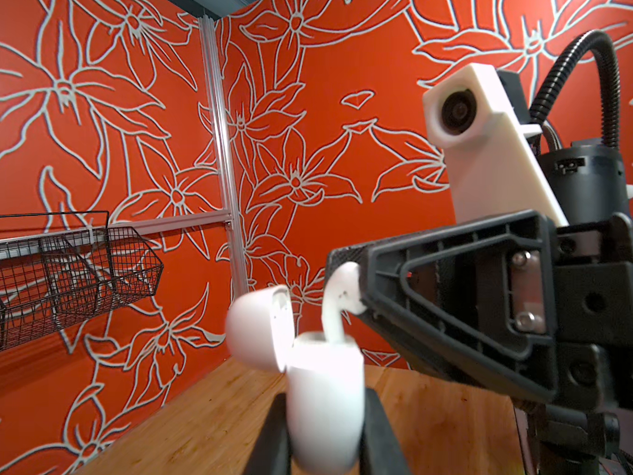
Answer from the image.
the surface at <559, 354> distance to camera: 11.0 cm
the surface at <215, 100> range from camera: 93.5 cm
closer one (the surface at <114, 229>, the surface at <234, 223>): The surface at <114, 229>
